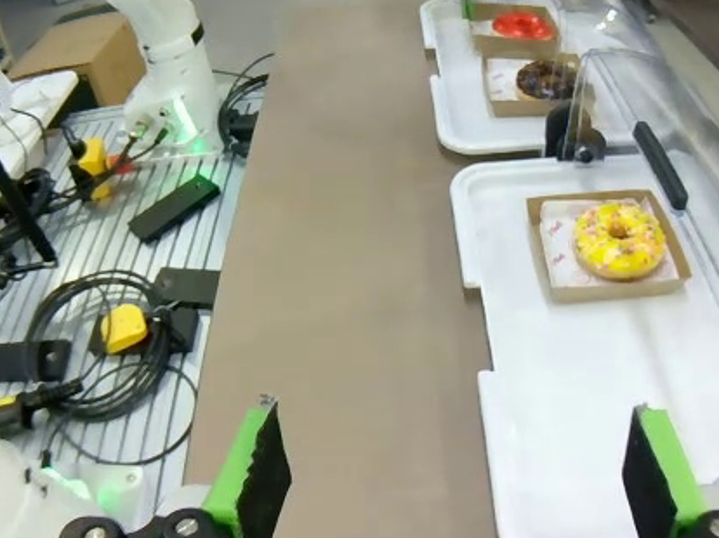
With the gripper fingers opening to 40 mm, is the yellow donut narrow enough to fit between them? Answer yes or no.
No
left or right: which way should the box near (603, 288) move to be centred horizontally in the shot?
Left
